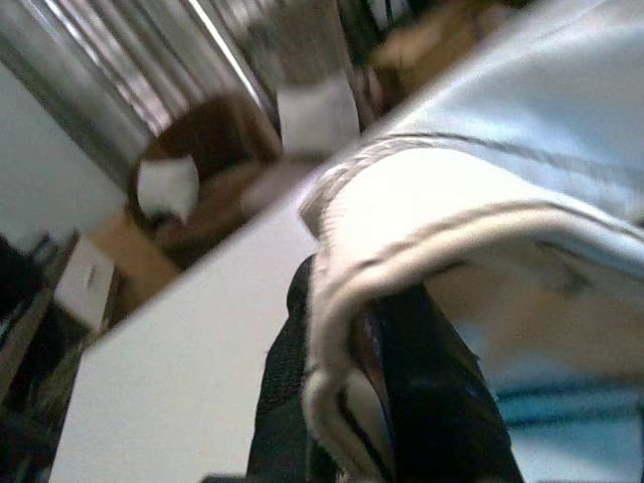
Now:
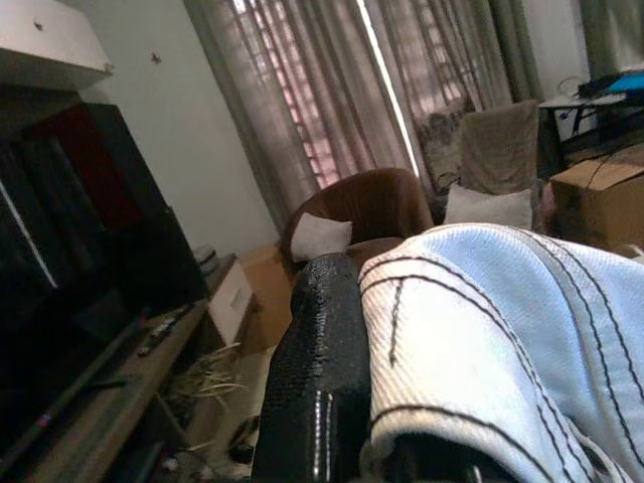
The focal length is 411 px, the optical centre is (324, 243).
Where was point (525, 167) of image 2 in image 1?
[337, 53]
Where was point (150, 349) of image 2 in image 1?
out of view
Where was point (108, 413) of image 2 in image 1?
out of view
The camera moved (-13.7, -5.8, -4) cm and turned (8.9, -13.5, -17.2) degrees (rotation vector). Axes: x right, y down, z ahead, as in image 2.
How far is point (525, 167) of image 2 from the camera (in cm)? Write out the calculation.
In image 1: (337, 53)
Lens distortion: small
With the camera's turn undone = (337, 53) rotated by (-8.9, 13.5, 17.2) degrees = (479, 144)
Disparity in x = 479 - 525 = -46 px
Pixels from centre = 479 - 324 = 155 px
Depth = (focal length * move right - pixels from centre * move ahead) / disparity = (411 * (-13.7) - 155 * (-4)) / (-46) = (-5630.7 - (-620)) / (-46) = -5010.7 / (-46) = 108.9 cm
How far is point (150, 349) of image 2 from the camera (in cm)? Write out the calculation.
In image 1: out of view, so can't triangulate
Depth ≈ 104.0 cm
